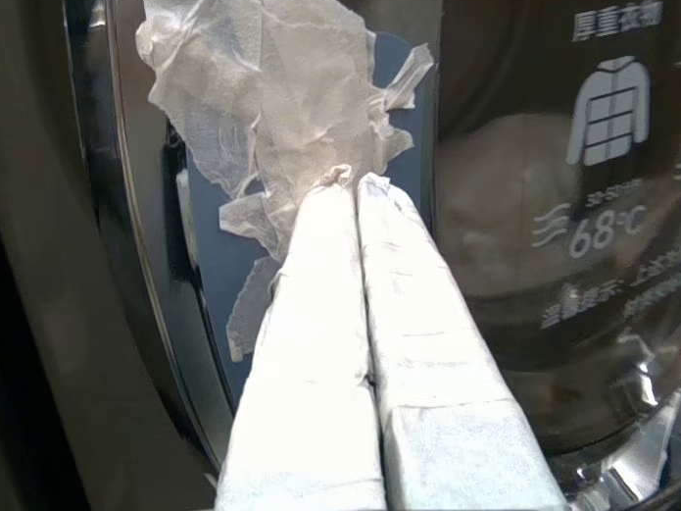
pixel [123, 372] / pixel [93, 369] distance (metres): 0.02
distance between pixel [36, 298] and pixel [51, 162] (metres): 0.08
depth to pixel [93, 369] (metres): 0.39
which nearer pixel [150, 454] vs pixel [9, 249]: pixel [9, 249]
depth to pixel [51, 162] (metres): 0.34
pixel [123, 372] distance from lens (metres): 0.39
